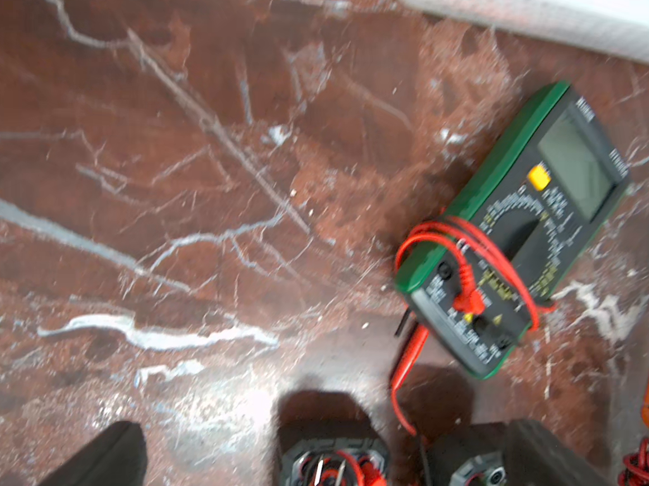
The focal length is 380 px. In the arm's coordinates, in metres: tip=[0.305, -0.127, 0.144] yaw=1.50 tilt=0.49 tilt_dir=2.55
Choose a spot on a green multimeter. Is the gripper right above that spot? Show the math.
Green multimeter: pixel (539, 197)
Going straight down, the gripper lands at: (265, 306)
Gap right in the picture ≈ 0.161 m
Gap up in the picture ≈ 0.060 m
Picture right, in the arm's axes = (cos(yaw), sin(yaw)) = (cos(1.50), sin(1.50)) = (0.071, 0.997)
Picture up, in the arm's axes = (-sin(yaw), cos(yaw)) = (-0.997, 0.071)
Move = gap right × picture right + gap up × picture up = 0.161 × (0.071, 0.997) + 0.060 × (-0.997, 0.071) = (-0.048, 0.165) m
New position = tip + move = (0.305, -0.127) + (-0.048, 0.165) = (0.257, 0.038) m
Length of the move = √((-0.048)² + 0.165²) = 0.172 m
Lined up (within 0.02 m)? 0.172 ≥ 0.02, so no
